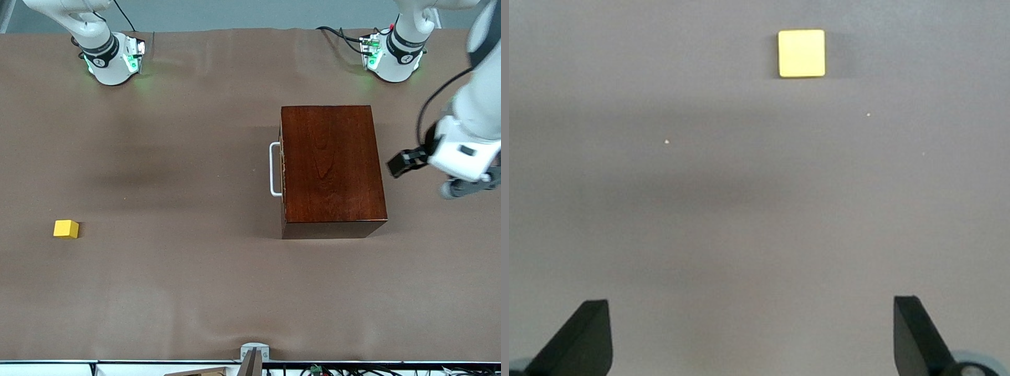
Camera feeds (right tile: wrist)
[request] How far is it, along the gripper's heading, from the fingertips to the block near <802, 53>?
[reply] 37.2 centimetres
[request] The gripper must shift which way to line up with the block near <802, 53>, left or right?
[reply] right
